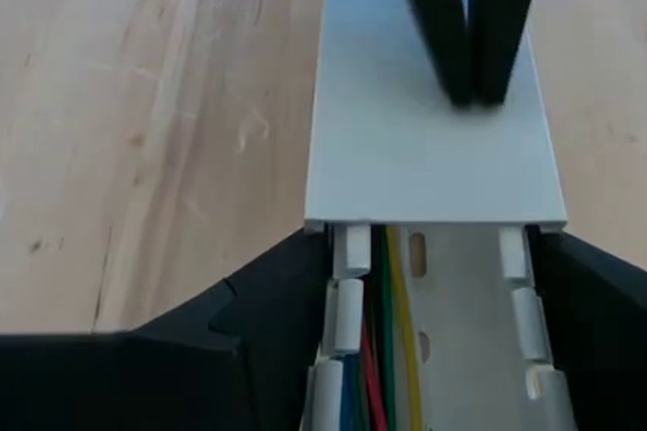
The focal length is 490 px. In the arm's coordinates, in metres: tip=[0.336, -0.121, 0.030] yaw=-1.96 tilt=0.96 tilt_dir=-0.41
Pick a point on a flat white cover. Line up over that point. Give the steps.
Flat white cover: at (407, 146)
Spot straight below the gripper: (426, 249)
Offset right in the picture ≈ -0.004 m
Offset up in the picture ≈ 0.019 m
Picture right, in the arm's axes = (cos(yaw), sin(yaw)) = (cos(-1.96), sin(-1.96)) = (-0.379, -0.925)
Picture up, in the arm's axes = (-sin(yaw), cos(yaw)) = (0.925, -0.379)
Move = offset right × picture right + offset up × picture up = -0.004 × (-0.379, -0.925) + 0.019 × (0.925, -0.379) = (0.019, -0.004) m
New position = tip + move = (0.336, -0.121) + (0.019, -0.004) = (0.355, -0.125) m
Length of the move = √(0.019² + (-0.004)²) = 0.019 m
Lined up to begin with (within 0.02 m)? 0.019 < 0.02, so yes
